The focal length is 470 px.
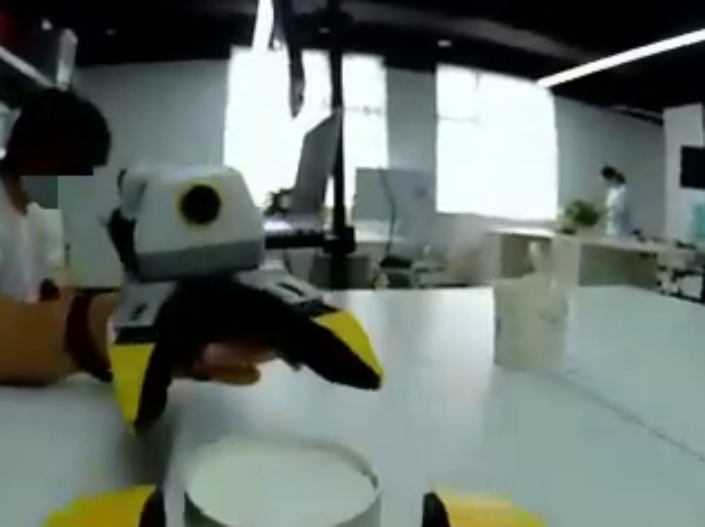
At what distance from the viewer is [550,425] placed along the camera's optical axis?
318 millimetres

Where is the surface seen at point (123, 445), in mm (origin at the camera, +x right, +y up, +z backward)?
(-144, -118, -261)

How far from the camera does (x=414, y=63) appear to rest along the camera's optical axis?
4.976 metres

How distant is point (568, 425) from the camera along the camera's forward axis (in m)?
0.318

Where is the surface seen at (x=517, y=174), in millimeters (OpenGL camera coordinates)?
(1954, 1046, -5269)

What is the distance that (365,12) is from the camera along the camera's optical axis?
13.256 ft

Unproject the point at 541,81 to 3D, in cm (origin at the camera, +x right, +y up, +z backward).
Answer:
(236.8, 221.8, -516.3)

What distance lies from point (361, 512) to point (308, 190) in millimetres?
1002

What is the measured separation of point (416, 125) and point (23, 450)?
5.153m

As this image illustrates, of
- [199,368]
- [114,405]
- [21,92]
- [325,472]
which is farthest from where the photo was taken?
[21,92]

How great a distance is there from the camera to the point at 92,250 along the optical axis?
14.176 ft

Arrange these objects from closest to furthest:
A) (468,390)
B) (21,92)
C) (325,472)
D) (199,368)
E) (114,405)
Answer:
(325,472) < (199,368) < (114,405) < (468,390) < (21,92)

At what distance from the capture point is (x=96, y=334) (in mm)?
314

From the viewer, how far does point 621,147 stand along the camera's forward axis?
18.110 ft

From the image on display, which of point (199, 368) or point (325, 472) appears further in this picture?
point (199, 368)

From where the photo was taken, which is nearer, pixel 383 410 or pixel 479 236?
pixel 383 410

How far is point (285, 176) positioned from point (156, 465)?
15.435 ft

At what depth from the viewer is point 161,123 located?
448.4 centimetres

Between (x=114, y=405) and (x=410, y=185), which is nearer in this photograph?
(x=114, y=405)

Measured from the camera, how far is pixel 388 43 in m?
4.702

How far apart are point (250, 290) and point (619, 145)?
6636 millimetres

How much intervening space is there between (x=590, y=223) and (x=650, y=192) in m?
2.623

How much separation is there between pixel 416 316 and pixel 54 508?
56.3 centimetres
